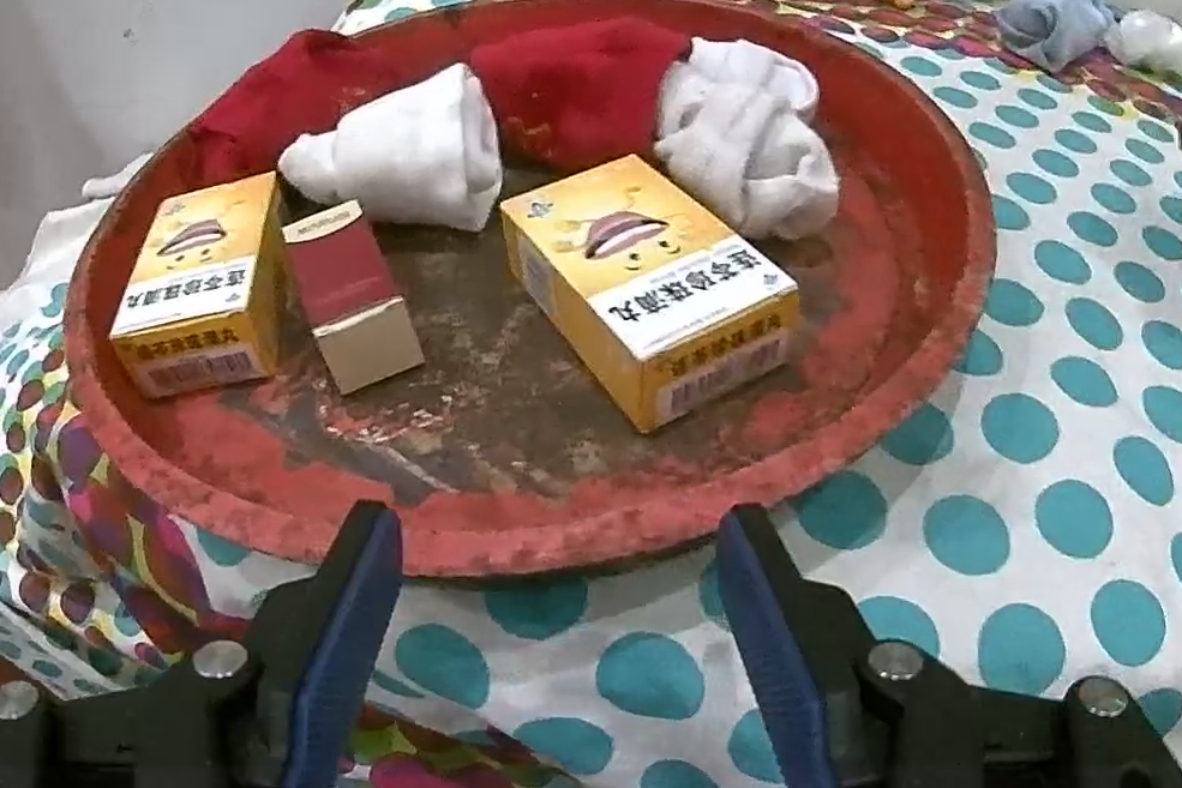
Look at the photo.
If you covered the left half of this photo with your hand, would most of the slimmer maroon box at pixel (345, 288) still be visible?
no
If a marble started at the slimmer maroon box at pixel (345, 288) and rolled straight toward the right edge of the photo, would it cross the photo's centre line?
yes
